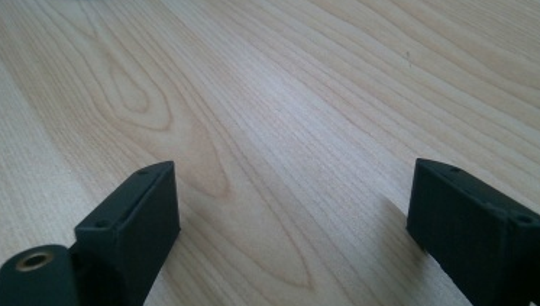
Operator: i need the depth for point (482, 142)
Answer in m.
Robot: Depth: 0.121 meters.
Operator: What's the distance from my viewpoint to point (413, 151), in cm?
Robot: 11.9 centimeters from the camera.
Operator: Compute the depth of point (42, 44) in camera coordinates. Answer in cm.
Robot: Roughly 14.7 centimeters.
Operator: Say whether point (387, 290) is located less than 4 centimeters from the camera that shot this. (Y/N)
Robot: N.
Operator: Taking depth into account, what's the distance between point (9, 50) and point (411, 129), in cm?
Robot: Roughly 18.3 centimeters.
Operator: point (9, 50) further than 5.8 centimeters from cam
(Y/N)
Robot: Y.
